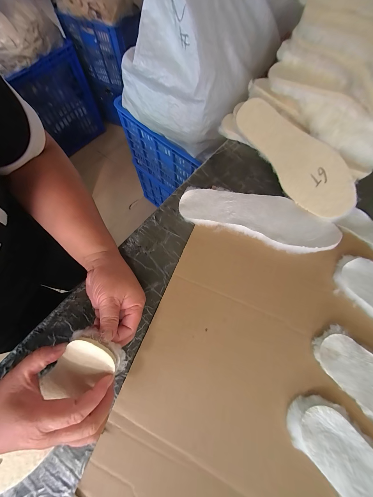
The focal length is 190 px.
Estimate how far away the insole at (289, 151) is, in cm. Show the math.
Opposite edges: (243, 103), (350, 211)
Actual span ~ 29.1 cm
Span in the image = sqrt((350 - 243)**2 + (211 - 103)**2) = 152 px
Depth = focal length * actual span / span in the image = 190 * 29.1 / 152 = 36.4 cm
